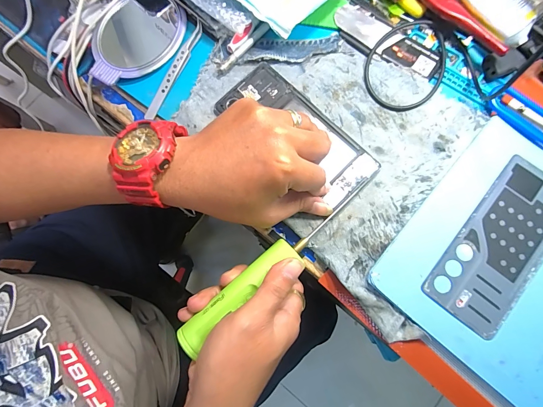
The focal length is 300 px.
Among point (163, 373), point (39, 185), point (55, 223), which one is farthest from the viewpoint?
point (55, 223)

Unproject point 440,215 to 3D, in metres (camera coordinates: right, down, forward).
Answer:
(0.156, 0.011, 0.280)

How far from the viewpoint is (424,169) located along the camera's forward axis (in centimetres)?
29.1

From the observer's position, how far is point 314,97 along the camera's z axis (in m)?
0.310

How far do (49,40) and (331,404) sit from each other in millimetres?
1208

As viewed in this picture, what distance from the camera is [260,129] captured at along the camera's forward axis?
218 millimetres

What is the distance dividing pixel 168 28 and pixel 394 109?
0.285 metres

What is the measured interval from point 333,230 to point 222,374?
0.494 ft

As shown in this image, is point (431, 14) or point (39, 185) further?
point (431, 14)

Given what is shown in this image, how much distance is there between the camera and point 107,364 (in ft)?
0.966

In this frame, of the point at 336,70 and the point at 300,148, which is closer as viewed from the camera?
the point at 300,148

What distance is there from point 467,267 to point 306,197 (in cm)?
15.8

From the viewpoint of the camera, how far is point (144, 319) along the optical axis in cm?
45.5

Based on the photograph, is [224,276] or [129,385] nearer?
[224,276]

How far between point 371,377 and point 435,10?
1074 mm

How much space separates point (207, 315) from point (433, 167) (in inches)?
9.75

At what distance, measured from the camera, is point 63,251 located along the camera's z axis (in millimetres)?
490

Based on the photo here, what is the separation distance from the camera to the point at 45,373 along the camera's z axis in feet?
0.865

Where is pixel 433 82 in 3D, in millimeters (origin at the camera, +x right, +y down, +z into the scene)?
(164, -122, 305)

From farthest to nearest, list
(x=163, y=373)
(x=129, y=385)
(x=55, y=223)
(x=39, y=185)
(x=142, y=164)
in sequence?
(x=55, y=223) > (x=163, y=373) > (x=129, y=385) > (x=39, y=185) > (x=142, y=164)

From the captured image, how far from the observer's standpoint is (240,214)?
0.787 ft

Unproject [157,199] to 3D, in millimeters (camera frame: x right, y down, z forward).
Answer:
(-88, -3, 232)

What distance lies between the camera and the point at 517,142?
0.289 m
